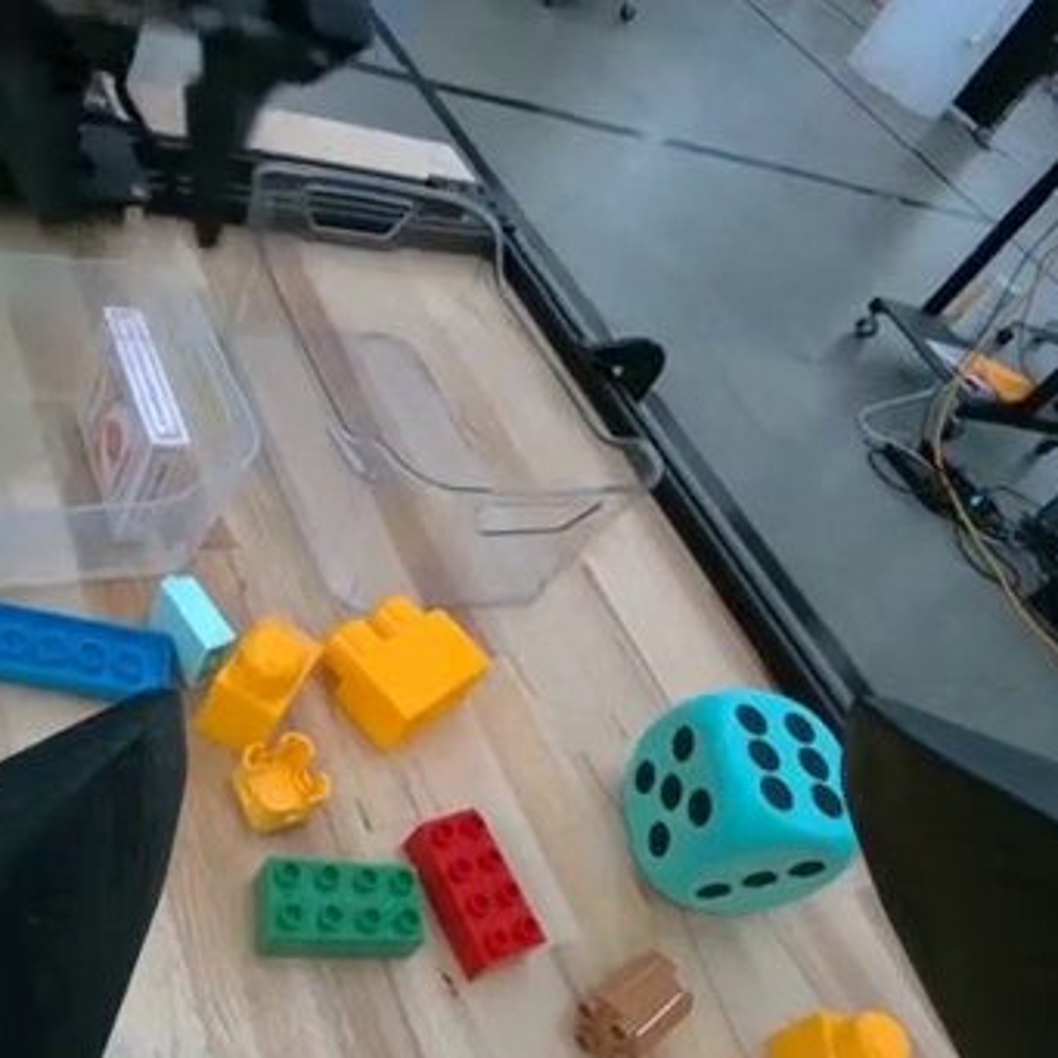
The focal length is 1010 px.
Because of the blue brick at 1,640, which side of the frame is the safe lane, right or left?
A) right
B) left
A
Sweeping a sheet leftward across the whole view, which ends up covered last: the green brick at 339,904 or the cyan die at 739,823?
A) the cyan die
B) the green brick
B
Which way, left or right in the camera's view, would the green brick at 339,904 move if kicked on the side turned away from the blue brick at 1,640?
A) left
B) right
A
